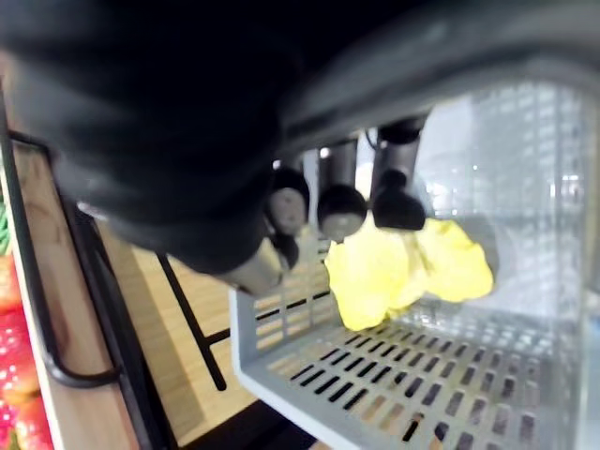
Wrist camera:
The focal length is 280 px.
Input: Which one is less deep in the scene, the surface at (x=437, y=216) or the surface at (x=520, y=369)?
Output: the surface at (x=520, y=369)
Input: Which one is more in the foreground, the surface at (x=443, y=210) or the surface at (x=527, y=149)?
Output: the surface at (x=527, y=149)
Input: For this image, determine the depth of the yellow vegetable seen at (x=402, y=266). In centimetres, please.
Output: 27.7cm
